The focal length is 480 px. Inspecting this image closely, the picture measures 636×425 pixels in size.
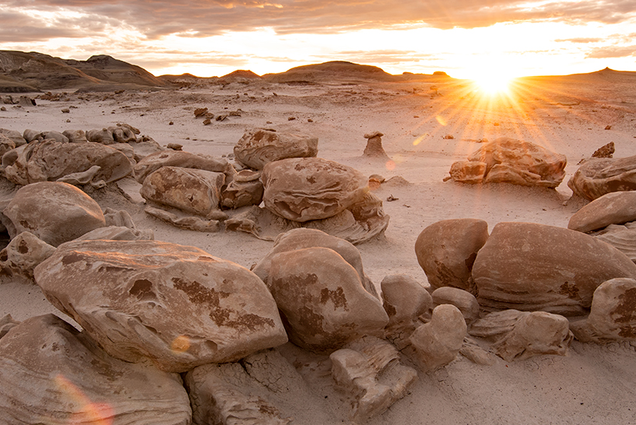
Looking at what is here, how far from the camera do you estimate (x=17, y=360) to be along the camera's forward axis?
2.43 m

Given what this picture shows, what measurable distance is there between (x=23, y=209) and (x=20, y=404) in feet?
10.5

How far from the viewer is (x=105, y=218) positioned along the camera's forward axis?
539cm

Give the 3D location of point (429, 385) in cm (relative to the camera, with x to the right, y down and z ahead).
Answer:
(71, 110, 302)

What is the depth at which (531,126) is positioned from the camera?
16.6 m

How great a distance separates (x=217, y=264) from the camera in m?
2.83

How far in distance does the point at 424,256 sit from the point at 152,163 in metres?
5.35

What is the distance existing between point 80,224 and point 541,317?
435 centimetres

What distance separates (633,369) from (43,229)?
5199 mm

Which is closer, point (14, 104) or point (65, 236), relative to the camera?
point (65, 236)

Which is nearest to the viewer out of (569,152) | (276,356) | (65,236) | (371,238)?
(276,356)

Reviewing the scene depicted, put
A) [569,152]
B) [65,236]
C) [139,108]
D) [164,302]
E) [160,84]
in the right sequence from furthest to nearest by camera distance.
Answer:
1. [160,84]
2. [139,108]
3. [569,152]
4. [65,236]
5. [164,302]

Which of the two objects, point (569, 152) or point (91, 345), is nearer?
point (91, 345)

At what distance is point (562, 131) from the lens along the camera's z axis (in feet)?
52.2

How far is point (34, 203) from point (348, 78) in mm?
59470

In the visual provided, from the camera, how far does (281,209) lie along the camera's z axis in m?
6.73

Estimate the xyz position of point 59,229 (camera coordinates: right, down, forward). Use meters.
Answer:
(-2.56, 0.17, 4.87)

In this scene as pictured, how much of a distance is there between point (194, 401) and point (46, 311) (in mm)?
2325

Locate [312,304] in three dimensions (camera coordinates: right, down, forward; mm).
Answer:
(-30, 570, 2979)

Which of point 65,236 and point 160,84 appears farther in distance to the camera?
point 160,84

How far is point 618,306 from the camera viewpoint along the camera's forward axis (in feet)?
10.6

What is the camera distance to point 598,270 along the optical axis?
3.49m

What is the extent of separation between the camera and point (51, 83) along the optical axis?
45.4 m
